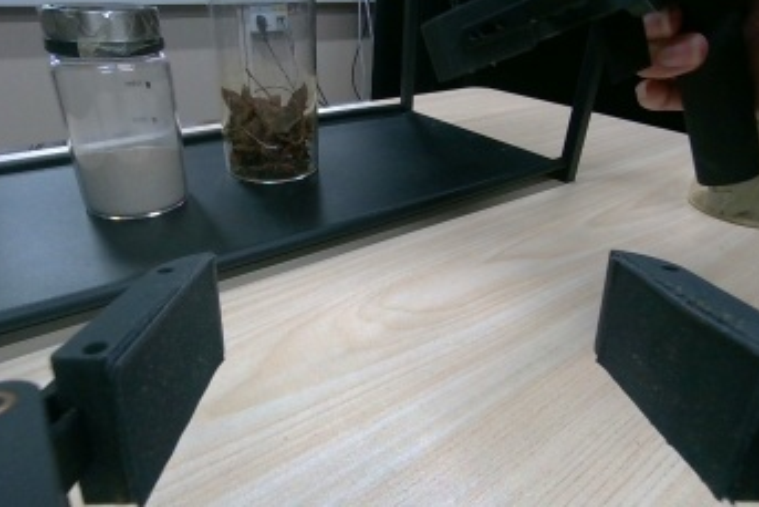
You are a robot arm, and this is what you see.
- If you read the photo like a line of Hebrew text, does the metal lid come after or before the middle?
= after
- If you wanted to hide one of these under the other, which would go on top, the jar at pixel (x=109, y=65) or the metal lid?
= the jar
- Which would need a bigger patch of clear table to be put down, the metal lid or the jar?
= the jar
